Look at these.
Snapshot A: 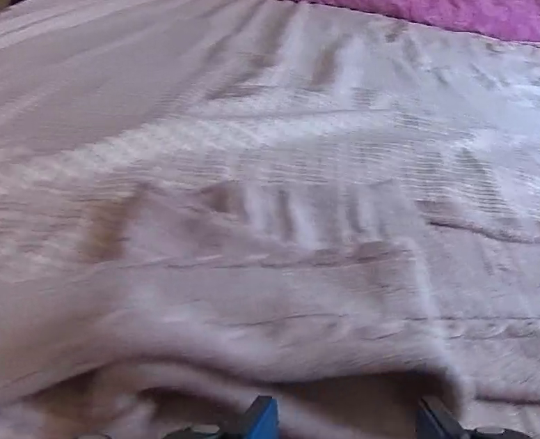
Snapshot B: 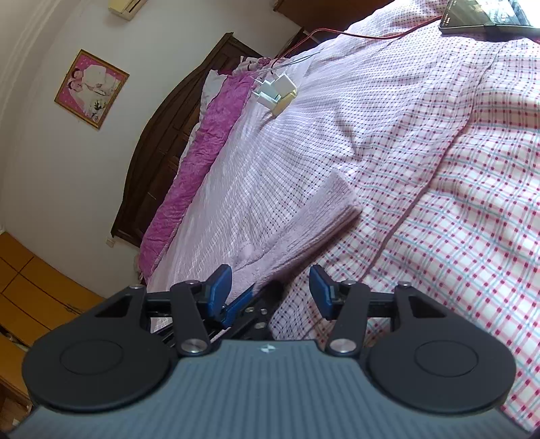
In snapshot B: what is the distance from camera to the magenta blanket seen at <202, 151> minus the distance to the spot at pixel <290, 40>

-0.247 meters

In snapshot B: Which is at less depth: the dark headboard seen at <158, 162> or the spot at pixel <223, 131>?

the spot at pixel <223, 131>

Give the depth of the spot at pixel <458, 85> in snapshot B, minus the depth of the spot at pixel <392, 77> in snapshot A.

-0.638 meters

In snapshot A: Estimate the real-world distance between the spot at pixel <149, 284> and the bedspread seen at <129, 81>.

0.406 meters

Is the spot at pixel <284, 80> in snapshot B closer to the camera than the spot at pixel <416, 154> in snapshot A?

no

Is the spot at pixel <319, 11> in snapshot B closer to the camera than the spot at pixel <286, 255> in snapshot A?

no

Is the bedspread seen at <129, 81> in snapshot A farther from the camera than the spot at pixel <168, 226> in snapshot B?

no

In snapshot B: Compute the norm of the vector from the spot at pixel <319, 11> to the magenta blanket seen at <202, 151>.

1.419 meters

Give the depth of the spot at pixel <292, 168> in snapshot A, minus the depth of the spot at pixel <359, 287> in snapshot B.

0.336 meters

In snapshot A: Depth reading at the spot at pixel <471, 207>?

0.405 meters

